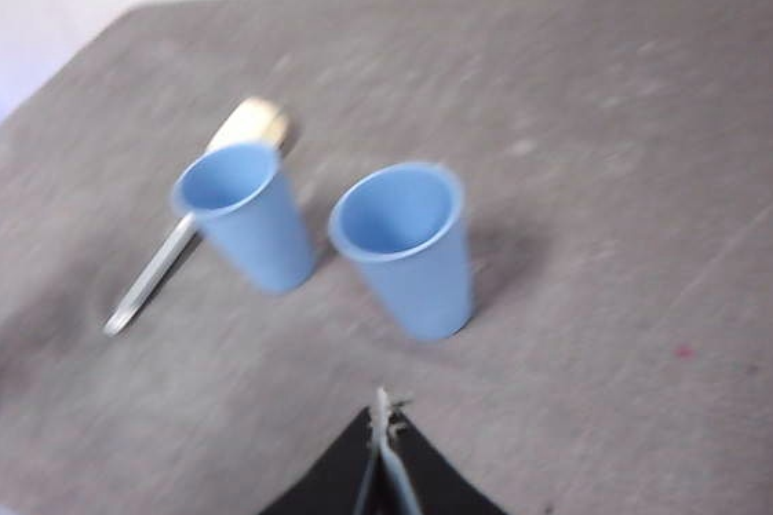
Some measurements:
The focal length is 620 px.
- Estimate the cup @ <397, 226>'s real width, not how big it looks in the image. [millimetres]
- 75 mm
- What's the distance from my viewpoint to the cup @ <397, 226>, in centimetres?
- 44 cm
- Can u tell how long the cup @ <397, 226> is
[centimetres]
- 12 cm
